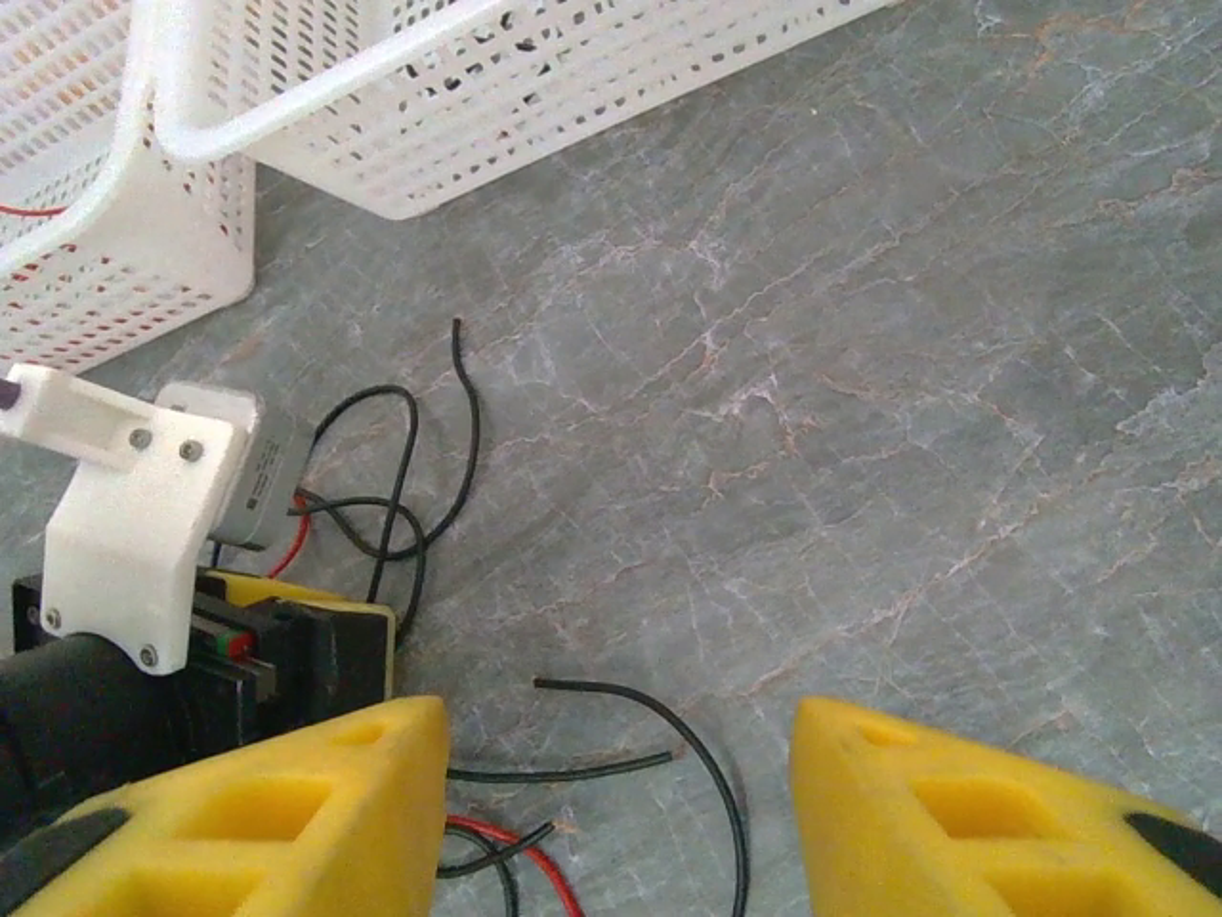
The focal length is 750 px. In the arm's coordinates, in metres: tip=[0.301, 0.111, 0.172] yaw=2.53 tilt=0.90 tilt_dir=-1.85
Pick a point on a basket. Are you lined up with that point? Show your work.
Basket: at (396, 104)
Where the gripper would land, going straight down: (821, 743)
Offset right in the picture ≈ -0.118 m
Offset up in the picture ≈ 0.222 m
Picture right, in the arm's axes = (cos(yaw), sin(yaw)) = (cos(2.53), sin(2.53)) = (-0.819, 0.574)
Picture up, in the arm's axes = (-sin(yaw), cos(yaw)) = (-0.574, -0.819)
Move = offset right · picture right + offset up · picture up = -0.118 · (-0.819, 0.574) + 0.222 · (-0.574, -0.819) = (-0.031, -0.250) m
Target = tip + move = (0.301, 0.111) + (-0.031, -0.250) = (0.270, -0.139) m
Length of the move = √((-0.031)² + (-0.250)²) = 0.252 m
Lined up (within 0.02 m)? 0.252 ≥ 0.02, so no
